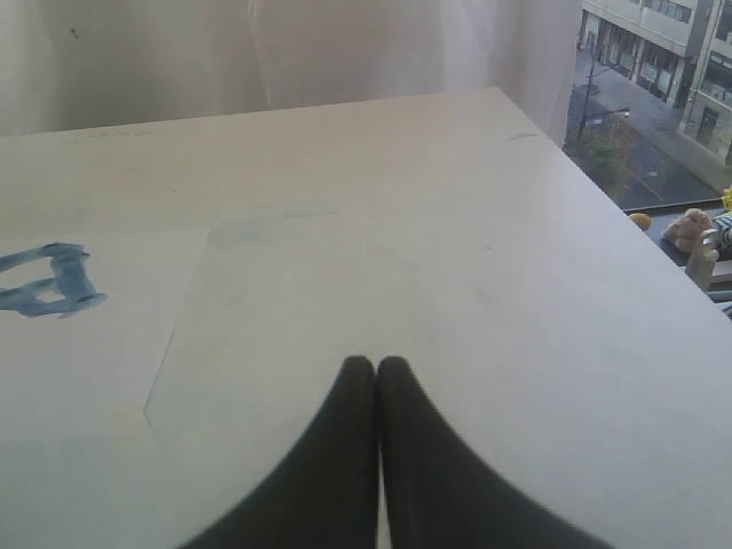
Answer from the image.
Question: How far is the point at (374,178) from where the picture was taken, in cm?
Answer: Roughly 54.3 centimetres from the viewpoint.

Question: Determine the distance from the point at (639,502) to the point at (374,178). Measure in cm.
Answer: I'd say 35.6 centimetres.

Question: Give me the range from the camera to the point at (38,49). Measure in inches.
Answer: It's 28.2 inches away.

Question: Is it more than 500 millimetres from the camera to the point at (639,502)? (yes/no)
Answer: no

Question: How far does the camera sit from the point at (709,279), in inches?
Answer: Maybe 47.9 inches.

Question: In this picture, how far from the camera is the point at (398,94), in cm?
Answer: That's 79.3 centimetres.

